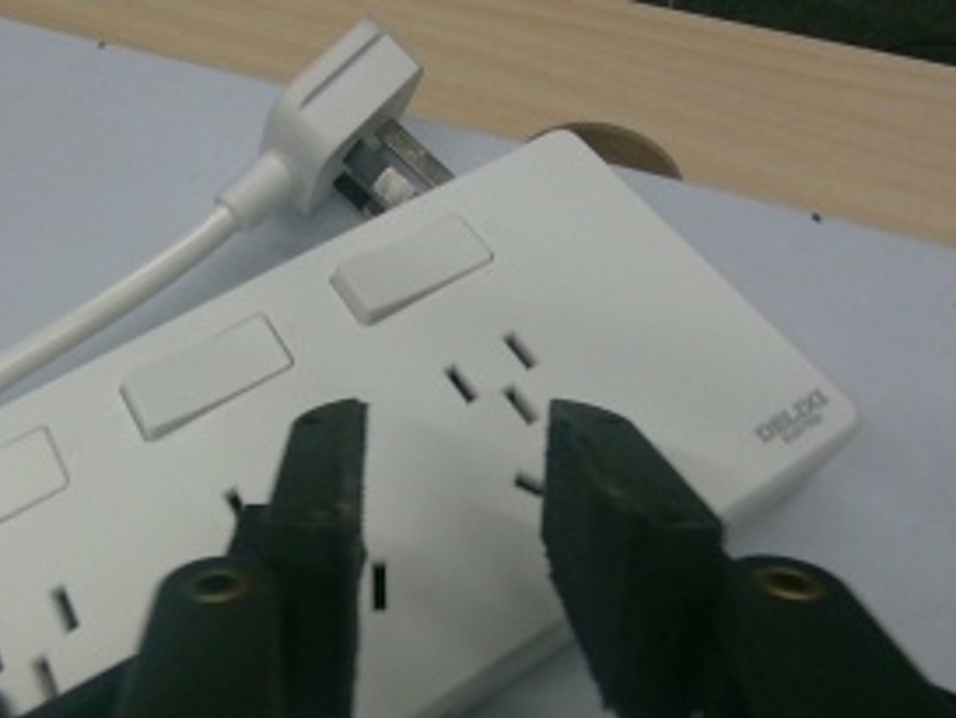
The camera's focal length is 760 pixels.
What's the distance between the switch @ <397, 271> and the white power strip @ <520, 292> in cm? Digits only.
2.3
